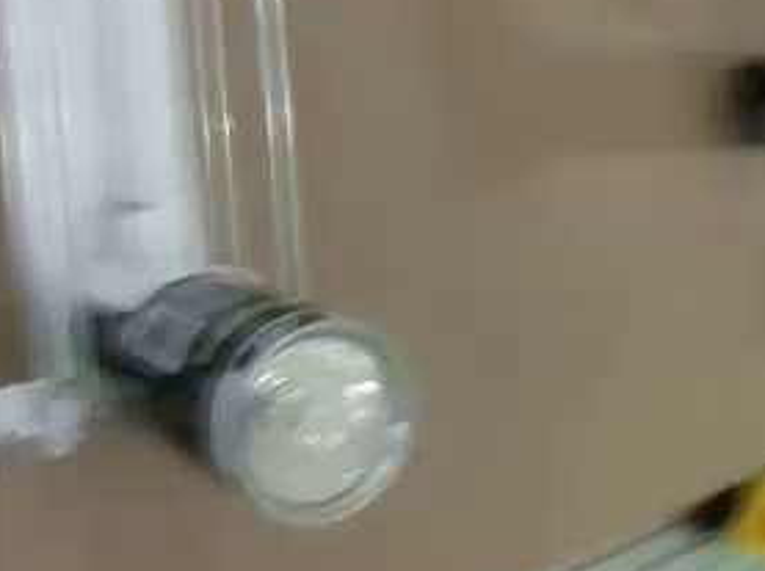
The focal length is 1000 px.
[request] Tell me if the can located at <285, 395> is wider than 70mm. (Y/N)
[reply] N.
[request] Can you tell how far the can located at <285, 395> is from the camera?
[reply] 248mm.
